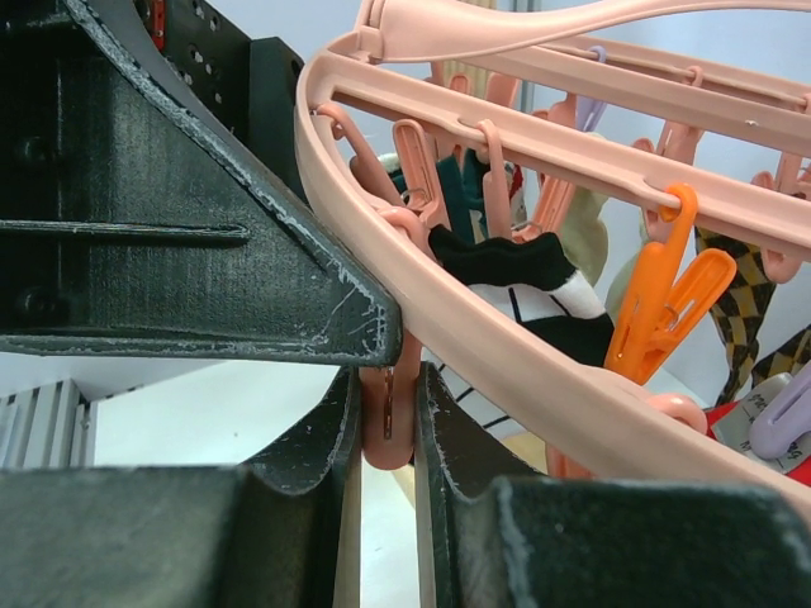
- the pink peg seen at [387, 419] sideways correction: Left by 1 millimetre
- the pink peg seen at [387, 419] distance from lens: 125 millimetres
